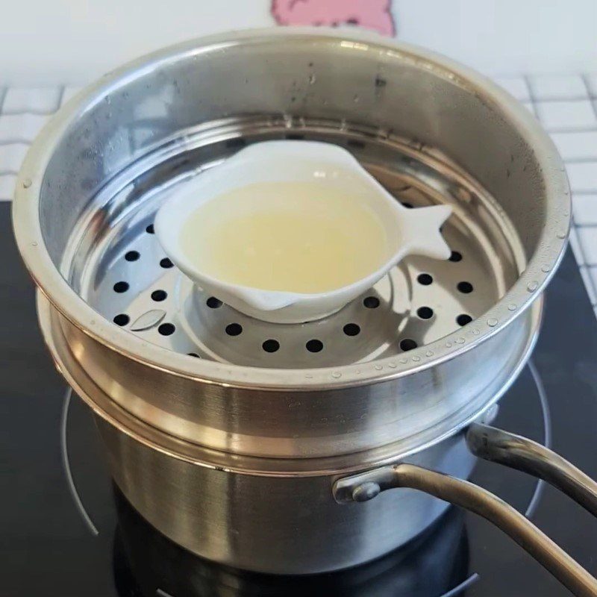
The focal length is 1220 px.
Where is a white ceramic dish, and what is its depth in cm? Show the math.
Position in the image: (298, 170)
Edges: (155, 219), (439, 226)
Apparent size = sqrt((439 - 155)**2 + (226 - 219)**2) = 284 px
Actual size ~ 10.0 cm
Distance from the camera = focal length * actual size / apparent size = 1220 * 10.0 / 284 = 43.0 cm
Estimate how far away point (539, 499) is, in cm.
43.4
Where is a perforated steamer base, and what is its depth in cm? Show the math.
Position in the image: (334, 338)
Edges: (66, 260), (521, 256)
Apparent size = sqrt((521 - 66)**2 + (260 - 256)**2) = 455 px
Actual size ~ 16.5 cm
Distance from the camera = focal length * actual size / apparent size = 1220 * 16.5 / 455 = 44.2 cm
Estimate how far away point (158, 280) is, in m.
0.443
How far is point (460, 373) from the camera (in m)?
0.361
